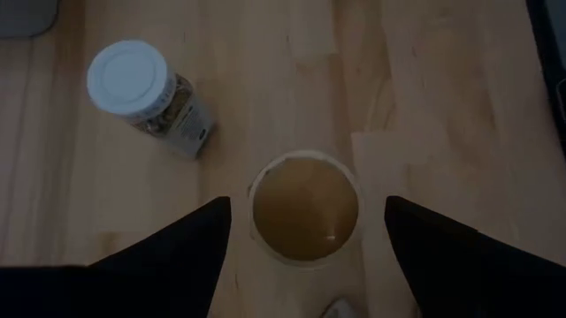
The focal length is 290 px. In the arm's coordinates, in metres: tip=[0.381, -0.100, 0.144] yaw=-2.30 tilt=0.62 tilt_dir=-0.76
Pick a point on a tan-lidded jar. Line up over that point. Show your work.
Tan-lidded jar: pixel (306, 208)
Where the gripper would land: (305, 218)
Offset right in the image ≈ 0.001 m
Offset up in the image ≈ 0.005 m
Image right, in the arm's axes = (cos(yaw), sin(yaw)) = (cos(-2.30), sin(-2.30)) = (-0.666, -0.746)
Image up, in the arm's axes = (-sin(yaw), cos(yaw)) = (0.746, -0.666)
Move = offset right × image right + offset up × image up = 0.001 × (-0.666, -0.746) + 0.005 × (0.746, -0.666) = (0.003, -0.004) m
Goal = tip + move = (0.381, -0.100) + (0.003, -0.004) = (0.384, -0.104) m
Length of the move = √(0.003² + (-0.004)²) = 0.005 m
Already lined up (within 0.02 m)? 0.005 < 0.02, so yes
